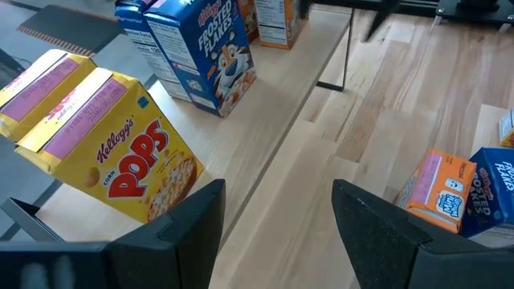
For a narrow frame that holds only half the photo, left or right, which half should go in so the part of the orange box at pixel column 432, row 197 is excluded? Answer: left
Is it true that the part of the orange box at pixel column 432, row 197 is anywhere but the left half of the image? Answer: yes
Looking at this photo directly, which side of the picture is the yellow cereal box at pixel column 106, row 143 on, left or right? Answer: left
